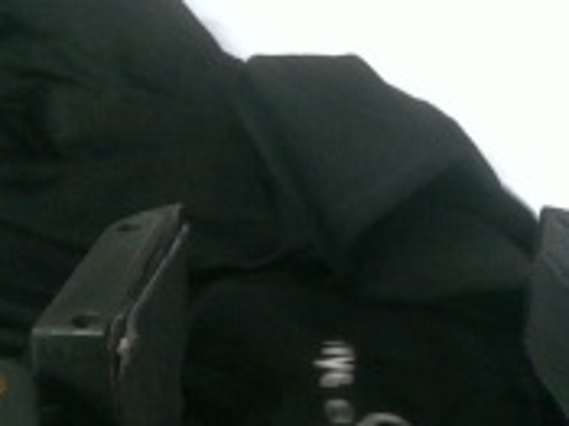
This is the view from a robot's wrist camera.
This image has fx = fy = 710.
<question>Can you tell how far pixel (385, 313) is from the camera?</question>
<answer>Close to 17.5 cm.</answer>
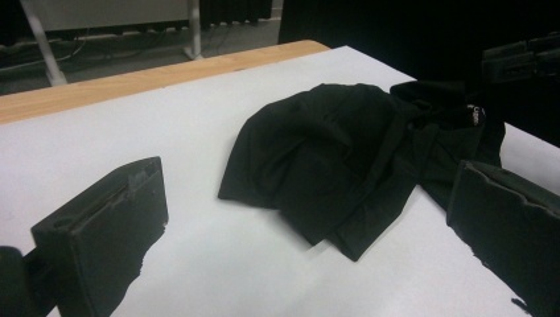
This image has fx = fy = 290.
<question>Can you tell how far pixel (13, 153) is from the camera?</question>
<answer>Close to 26.1 cm.</answer>
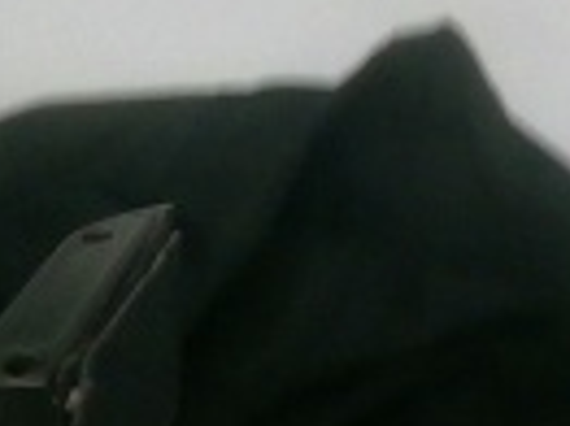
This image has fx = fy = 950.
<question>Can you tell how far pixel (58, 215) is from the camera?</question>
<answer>Close to 21.4 cm.</answer>
